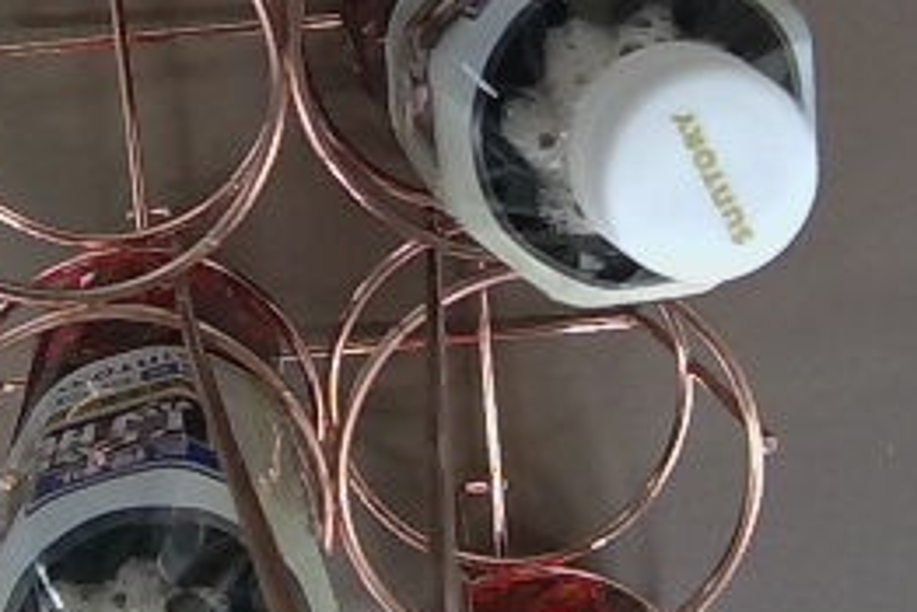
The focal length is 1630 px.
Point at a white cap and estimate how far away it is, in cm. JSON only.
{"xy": [694, 169], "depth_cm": 23.0}
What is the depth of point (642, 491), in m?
0.450
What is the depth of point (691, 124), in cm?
22.9
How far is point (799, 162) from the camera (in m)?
0.233
